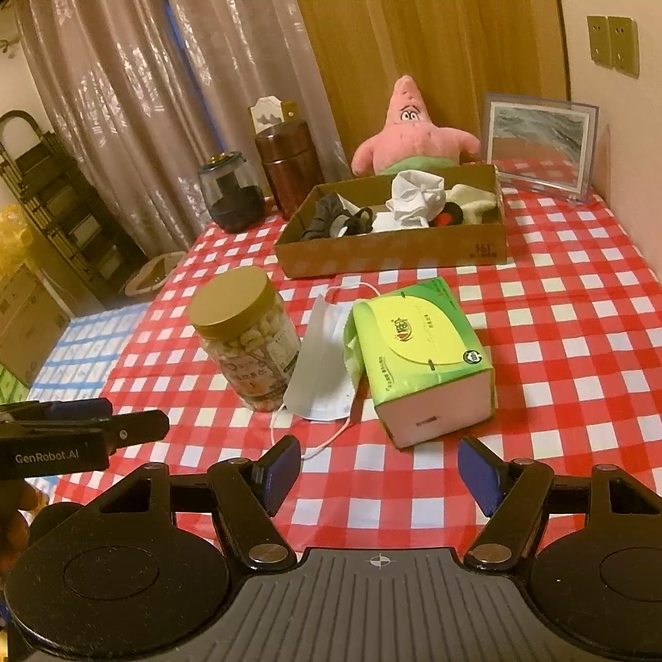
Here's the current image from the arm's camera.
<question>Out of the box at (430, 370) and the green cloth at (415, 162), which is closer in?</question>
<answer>The box.</answer>
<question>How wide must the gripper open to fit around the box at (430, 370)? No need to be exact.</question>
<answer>10 centimetres.</answer>
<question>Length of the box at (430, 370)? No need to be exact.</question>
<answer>14 centimetres.</answer>
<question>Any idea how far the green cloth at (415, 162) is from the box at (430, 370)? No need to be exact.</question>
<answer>46 centimetres.</answer>
